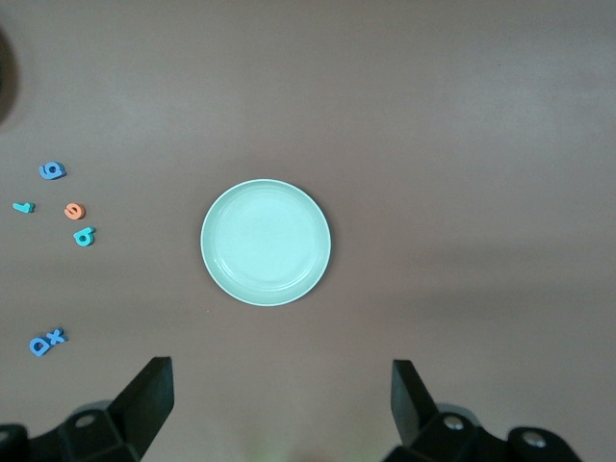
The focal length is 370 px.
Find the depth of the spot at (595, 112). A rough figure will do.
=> Approximately 55 centimeters.
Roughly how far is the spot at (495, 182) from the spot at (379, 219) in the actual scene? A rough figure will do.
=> About 19 centimeters.
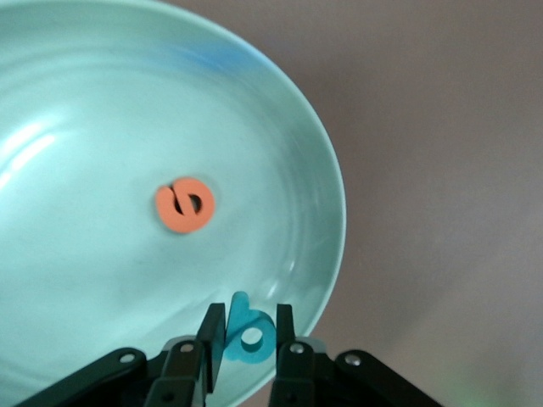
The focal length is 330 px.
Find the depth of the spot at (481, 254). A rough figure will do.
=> Approximately 26 centimeters.
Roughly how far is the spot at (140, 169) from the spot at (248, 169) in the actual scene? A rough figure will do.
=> About 5 centimeters.
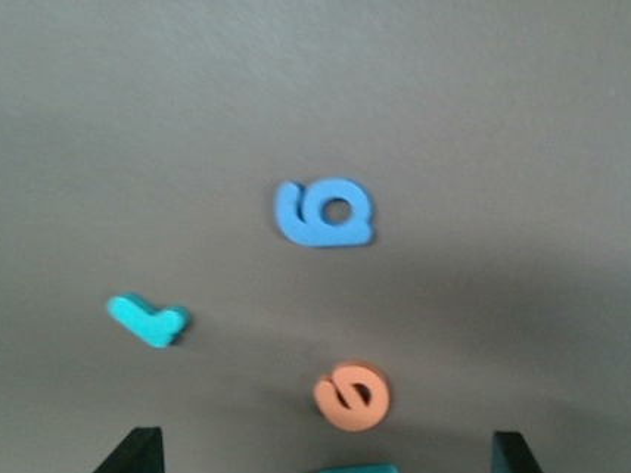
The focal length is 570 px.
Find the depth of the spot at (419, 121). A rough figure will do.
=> Approximately 20 centimeters.
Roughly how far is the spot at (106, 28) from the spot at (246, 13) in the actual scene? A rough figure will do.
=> About 5 centimeters.
